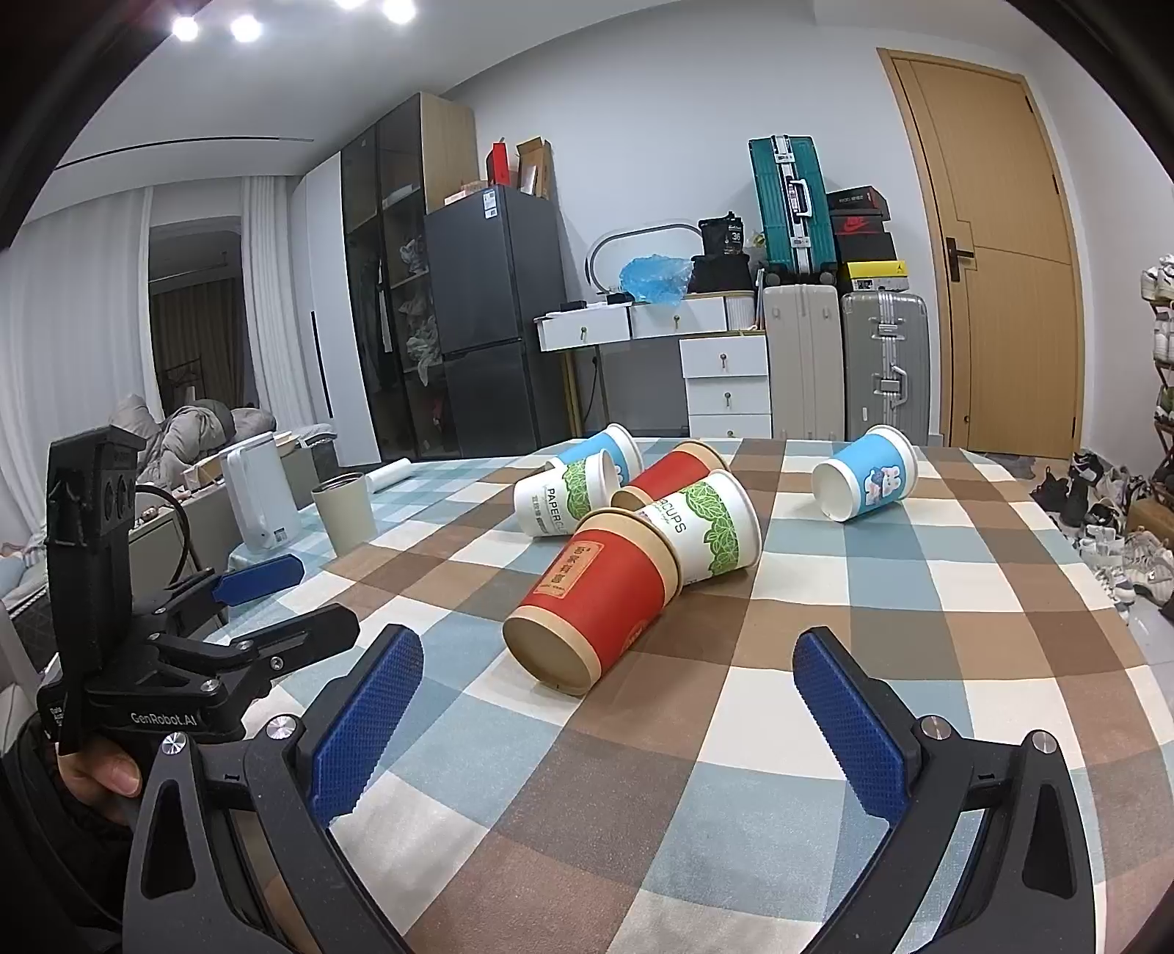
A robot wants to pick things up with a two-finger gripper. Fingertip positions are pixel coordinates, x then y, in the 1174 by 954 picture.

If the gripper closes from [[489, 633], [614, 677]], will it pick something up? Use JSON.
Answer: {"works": true}

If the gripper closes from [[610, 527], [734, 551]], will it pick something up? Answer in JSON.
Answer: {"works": false, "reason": "misses"}

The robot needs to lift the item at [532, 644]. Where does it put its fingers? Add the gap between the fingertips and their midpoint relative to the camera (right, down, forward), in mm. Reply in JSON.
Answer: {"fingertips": [[495, 631], [622, 660]], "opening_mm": 74, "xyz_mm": [-26, 68, 212]}

